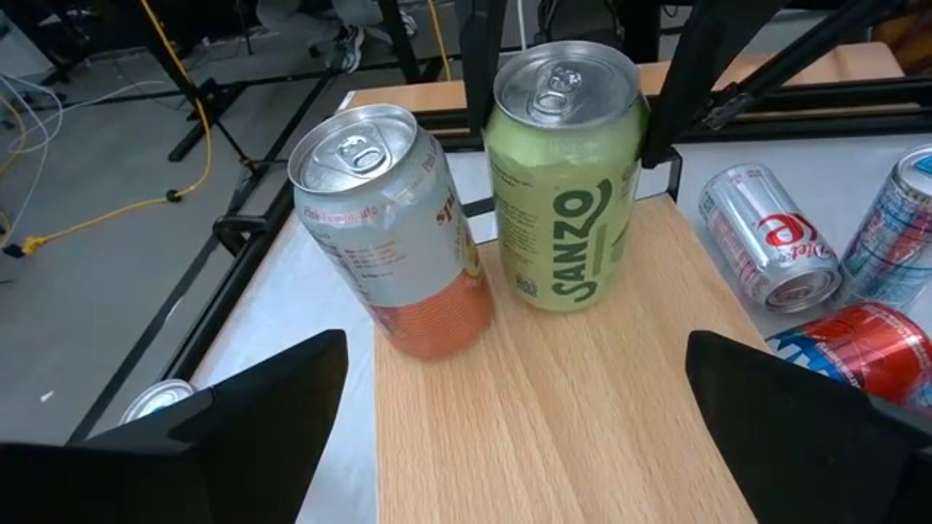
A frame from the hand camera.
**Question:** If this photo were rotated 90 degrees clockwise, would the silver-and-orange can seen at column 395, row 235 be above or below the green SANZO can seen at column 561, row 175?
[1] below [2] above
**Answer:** 2

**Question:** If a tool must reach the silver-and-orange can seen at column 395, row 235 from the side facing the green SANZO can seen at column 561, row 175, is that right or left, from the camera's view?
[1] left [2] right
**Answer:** 2

